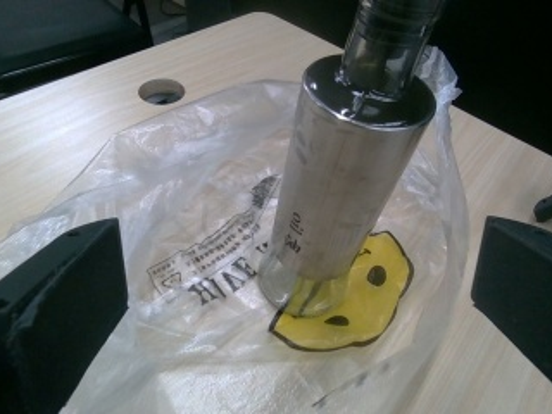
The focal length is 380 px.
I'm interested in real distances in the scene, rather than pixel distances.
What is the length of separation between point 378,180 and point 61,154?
290 millimetres

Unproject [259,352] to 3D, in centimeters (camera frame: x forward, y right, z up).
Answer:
(23.5, -1.1, -9.2)

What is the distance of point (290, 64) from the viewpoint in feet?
1.57

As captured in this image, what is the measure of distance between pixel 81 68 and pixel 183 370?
0.91 m

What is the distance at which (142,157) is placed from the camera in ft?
0.78

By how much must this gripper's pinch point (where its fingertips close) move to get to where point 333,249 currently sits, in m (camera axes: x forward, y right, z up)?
(0.088, 0.025, -0.015)

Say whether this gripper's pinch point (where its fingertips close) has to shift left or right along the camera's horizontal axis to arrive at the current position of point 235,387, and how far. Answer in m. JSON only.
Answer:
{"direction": "left", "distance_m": 0.030}

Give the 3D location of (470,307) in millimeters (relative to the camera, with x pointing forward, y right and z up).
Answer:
(285, 145, -76)

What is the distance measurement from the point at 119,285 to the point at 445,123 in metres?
0.28

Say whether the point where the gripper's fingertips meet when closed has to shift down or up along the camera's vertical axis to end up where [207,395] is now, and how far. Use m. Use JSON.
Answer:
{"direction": "down", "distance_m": 0.103}

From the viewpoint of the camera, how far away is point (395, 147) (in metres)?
0.15

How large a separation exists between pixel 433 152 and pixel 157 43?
5.351 feet

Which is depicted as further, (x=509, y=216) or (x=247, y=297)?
(x=509, y=216)

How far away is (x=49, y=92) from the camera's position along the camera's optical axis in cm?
37.9

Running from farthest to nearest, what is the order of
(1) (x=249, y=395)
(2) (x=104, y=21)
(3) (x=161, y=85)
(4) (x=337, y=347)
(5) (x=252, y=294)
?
1. (2) (x=104, y=21)
2. (3) (x=161, y=85)
3. (5) (x=252, y=294)
4. (4) (x=337, y=347)
5. (1) (x=249, y=395)

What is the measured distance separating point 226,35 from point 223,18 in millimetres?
1027

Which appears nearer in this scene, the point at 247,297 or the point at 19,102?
the point at 247,297

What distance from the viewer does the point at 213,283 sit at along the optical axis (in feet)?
0.86

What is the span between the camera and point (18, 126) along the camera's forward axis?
1.120 feet

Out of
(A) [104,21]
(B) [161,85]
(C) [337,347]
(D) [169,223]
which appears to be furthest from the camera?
(A) [104,21]

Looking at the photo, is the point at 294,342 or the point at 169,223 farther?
the point at 169,223

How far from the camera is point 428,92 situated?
156mm

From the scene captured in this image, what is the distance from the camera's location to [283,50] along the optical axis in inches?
19.62

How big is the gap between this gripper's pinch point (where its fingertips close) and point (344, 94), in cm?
6.5

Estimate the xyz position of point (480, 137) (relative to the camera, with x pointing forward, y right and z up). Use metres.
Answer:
(0.425, 0.228, 0.078)

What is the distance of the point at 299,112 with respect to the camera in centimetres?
16.1

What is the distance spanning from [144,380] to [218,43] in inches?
16.29
